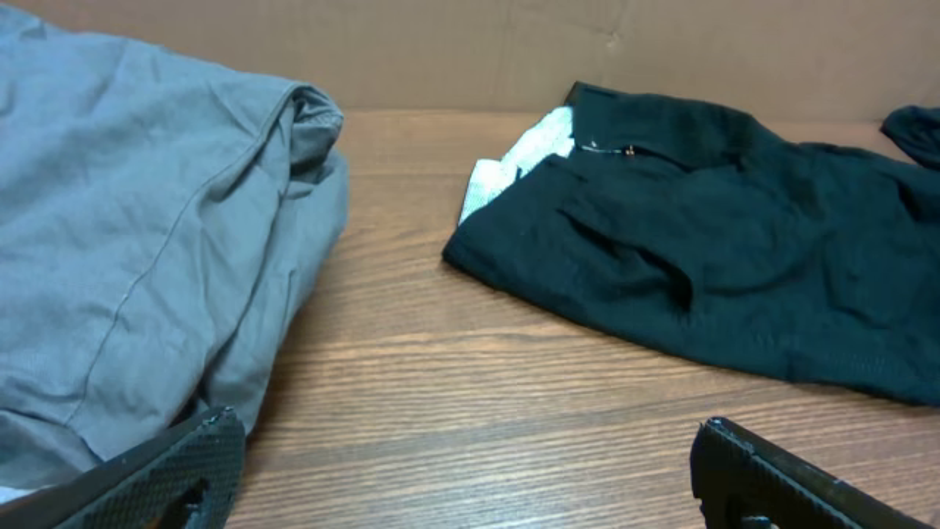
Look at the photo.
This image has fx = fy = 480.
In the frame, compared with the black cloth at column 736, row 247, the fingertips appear lower.
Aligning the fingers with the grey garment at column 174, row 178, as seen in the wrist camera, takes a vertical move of 1.6 cm up.
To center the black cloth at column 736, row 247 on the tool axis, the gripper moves 21.5 cm to the right and 8.4 cm down.
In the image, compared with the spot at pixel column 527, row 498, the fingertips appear higher.
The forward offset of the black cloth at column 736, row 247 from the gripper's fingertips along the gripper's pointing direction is 28.2 cm.
